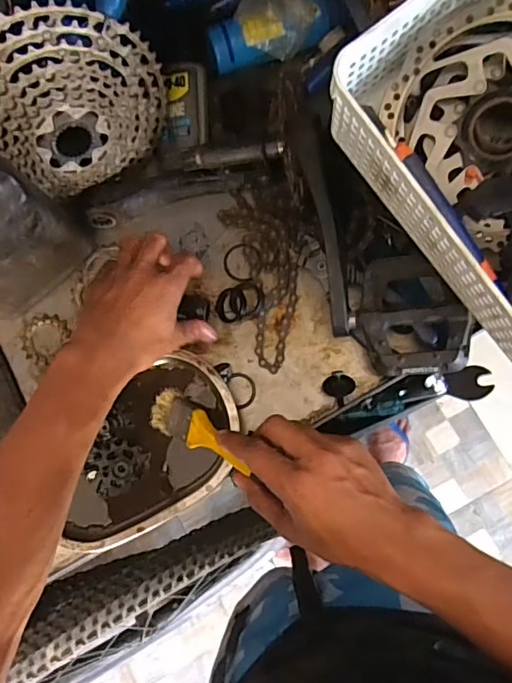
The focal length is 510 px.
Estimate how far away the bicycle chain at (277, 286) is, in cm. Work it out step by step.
Endpoints: (232, 190), (281, 368)
Physical size ≈ 18.7 cm
Apparent size = sqrt((281 - 232)^2 + (368 - 190)^2) = 185 px
Distance from the camera = focal length * physical size / apparent size = 510 * 18.7 / 185 = 51.6 cm
